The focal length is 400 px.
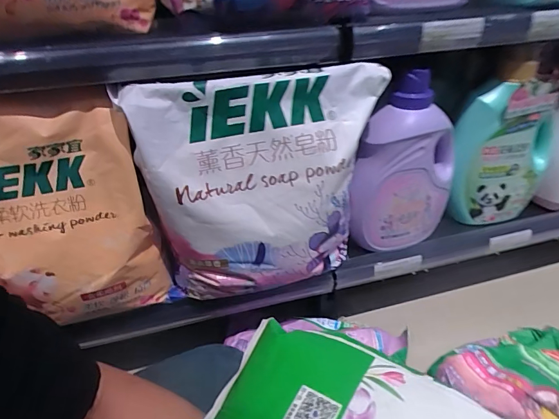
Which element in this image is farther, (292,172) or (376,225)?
(376,225)

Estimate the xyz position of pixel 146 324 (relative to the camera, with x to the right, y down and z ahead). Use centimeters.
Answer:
(-20.1, 17.4, 60.2)

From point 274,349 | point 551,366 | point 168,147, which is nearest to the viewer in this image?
point 274,349

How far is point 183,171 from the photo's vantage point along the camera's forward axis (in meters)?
0.468

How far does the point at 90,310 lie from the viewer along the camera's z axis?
53.4cm

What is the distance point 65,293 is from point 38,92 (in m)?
0.243

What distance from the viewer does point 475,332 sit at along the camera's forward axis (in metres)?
0.820

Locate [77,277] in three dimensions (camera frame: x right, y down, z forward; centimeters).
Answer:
(-25.2, 8.5, 49.8)

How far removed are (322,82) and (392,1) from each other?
140 millimetres

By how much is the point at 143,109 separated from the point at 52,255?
0.210 meters

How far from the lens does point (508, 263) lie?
893 millimetres

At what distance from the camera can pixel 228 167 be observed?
0.494 meters

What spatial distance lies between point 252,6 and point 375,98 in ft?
0.652

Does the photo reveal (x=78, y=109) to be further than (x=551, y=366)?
No

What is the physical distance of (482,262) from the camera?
894 mm

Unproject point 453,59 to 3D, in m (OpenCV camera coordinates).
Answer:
(0.278, -0.240, 0.636)

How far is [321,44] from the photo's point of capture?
1.610ft

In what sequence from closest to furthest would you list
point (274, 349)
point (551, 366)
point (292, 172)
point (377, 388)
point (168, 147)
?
point (377, 388)
point (274, 349)
point (168, 147)
point (292, 172)
point (551, 366)

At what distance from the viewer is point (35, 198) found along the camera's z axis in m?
0.470

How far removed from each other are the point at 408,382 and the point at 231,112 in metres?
0.345

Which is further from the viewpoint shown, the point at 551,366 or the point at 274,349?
the point at 551,366

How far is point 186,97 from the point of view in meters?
0.455

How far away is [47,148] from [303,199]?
312mm
